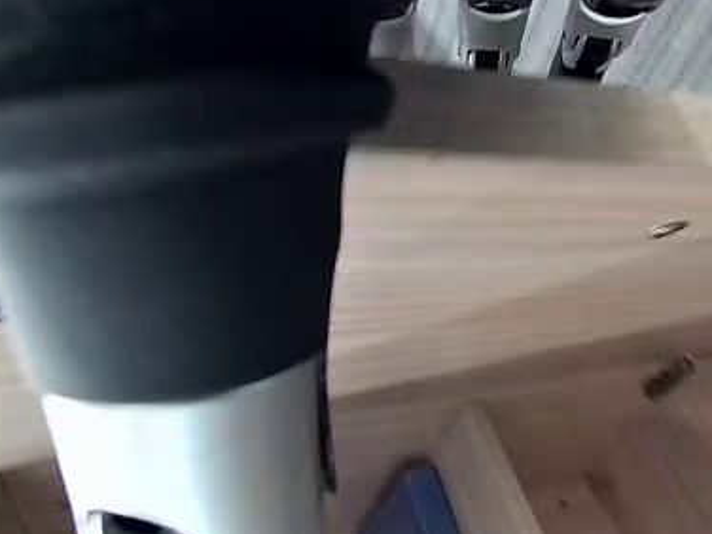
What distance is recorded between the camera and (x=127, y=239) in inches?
2.18

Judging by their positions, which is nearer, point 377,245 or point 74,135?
point 74,135

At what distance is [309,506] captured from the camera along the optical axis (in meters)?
0.075

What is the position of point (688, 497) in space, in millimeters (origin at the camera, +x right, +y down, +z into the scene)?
(352, 244, 575)

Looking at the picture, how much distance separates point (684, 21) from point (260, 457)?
3.001 ft

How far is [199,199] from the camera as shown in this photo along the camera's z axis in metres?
0.054

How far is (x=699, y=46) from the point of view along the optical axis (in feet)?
2.455

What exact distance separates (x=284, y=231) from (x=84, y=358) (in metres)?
0.025

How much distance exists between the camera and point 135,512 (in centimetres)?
6.6

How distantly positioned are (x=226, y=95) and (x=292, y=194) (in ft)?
0.040

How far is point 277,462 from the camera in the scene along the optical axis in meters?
0.069

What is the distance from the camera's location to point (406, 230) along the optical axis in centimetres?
15.6

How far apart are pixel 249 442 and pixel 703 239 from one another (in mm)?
170

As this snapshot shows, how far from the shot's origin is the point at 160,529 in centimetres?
6.6

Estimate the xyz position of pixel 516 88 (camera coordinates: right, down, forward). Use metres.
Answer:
(0.036, -0.040, 0.127)

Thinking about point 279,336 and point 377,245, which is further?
point 377,245

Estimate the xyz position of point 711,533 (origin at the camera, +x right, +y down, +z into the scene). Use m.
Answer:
(0.362, 0.272, 0.551)

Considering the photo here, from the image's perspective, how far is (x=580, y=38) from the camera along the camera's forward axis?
6.60 inches

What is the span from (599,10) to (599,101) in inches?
1.25

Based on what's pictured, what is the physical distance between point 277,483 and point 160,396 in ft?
0.061

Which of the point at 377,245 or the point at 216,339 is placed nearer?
the point at 216,339
